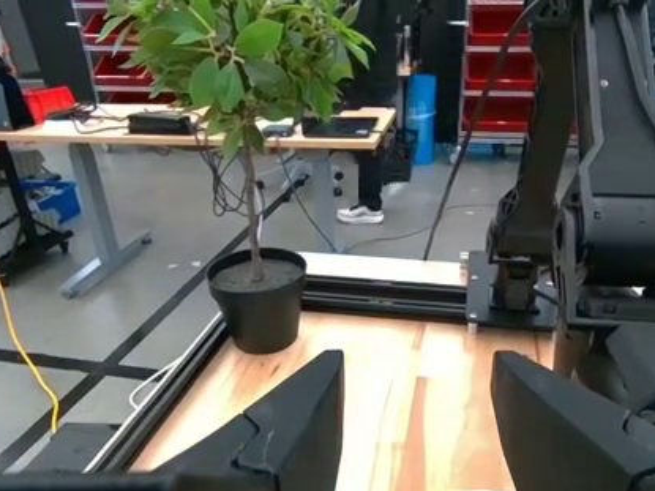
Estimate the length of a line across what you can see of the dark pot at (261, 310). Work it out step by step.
Real size ≈ 9.7 cm
Edges: (217, 300), (300, 300)
Apparent size = 300 - 217 = 83 px
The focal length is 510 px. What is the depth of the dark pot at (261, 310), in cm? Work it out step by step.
Depth = focal length × real size / apparent size = 510 × 9.7 / 83 = 59.6 cm
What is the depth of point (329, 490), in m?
0.089
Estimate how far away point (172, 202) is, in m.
3.569
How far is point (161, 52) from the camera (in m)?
0.439
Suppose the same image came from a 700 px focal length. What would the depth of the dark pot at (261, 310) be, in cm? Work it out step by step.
Depth = focal length × real size / apparent size = 700 × 9.7 / 83 = 81.8 cm
